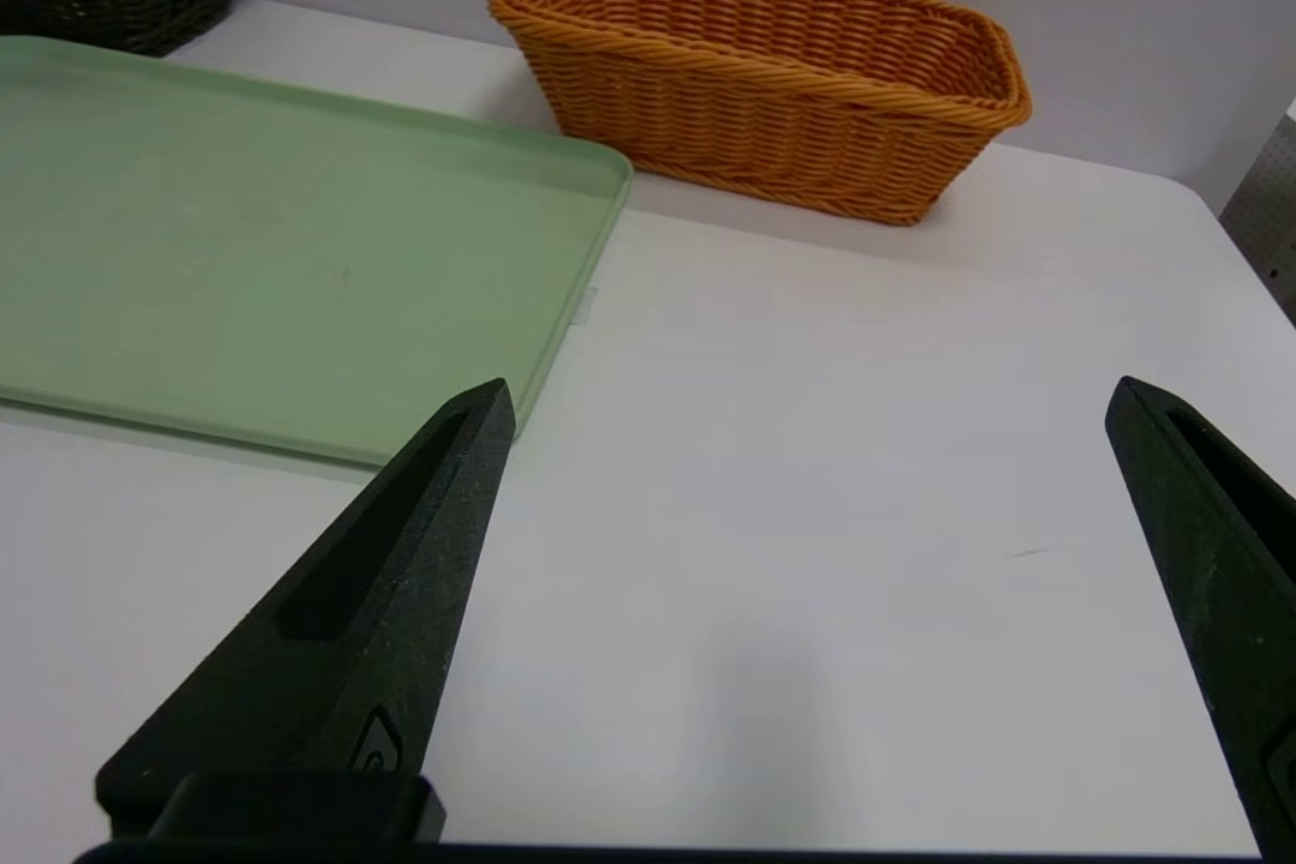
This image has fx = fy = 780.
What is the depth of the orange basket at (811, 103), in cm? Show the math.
Actual size ≈ 25.9 cm
Opposite edges: (555, 112), (1030, 112)
Size in the image = 1030 - 555 = 475 px
Distance = focal length * actual size / size in the image = 780 * 25.9 / 475 = 42.5 cm
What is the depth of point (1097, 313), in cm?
43.0
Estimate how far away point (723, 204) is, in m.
0.45
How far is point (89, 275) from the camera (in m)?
0.32
